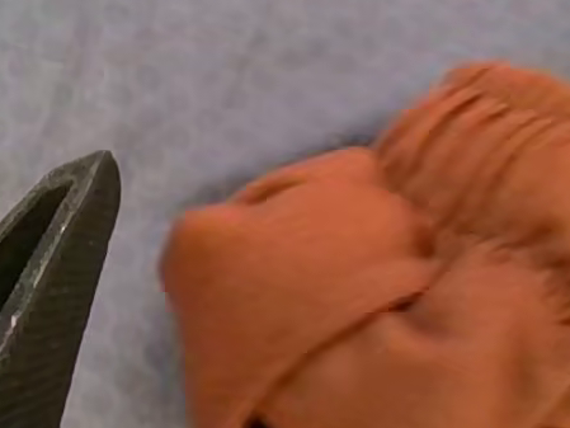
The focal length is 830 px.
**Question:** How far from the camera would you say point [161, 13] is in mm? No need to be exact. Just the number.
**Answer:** 197

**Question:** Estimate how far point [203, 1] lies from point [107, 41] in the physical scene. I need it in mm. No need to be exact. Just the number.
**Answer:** 25

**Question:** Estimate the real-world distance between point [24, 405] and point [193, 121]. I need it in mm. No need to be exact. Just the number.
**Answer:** 115

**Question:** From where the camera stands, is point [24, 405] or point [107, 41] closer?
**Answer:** point [24, 405]

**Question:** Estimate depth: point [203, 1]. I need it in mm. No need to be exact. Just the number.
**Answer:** 200

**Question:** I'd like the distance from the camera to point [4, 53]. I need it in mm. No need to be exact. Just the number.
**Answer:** 188

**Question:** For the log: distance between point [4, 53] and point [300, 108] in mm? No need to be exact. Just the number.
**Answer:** 68

